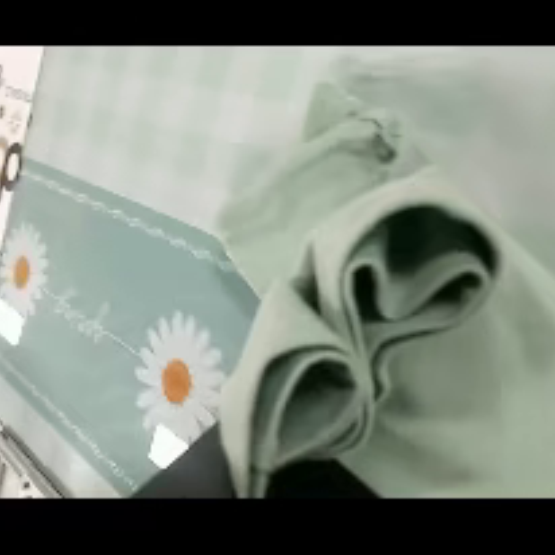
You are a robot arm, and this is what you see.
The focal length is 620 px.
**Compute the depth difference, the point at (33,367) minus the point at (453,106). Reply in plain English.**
The depth gap between the point at (453,106) and the farther point at (33,367) is 33.4 cm.

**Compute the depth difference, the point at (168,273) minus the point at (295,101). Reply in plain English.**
The depth gap between the point at (295,101) and the farther point at (168,273) is 8.4 cm.

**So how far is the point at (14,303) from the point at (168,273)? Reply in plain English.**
The straight-line distance between the point at (14,303) and the point at (168,273) is 31.3 cm.

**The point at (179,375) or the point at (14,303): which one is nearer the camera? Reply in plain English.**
Between the point at (179,375) and the point at (14,303), the one closer to the camera is the point at (179,375).

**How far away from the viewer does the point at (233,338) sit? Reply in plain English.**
As far as I can tell, the point at (233,338) is 51.5 cm from the camera.

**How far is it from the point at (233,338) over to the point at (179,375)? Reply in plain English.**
Between the point at (233,338) and the point at (179,375), the distance is 7.8 cm.

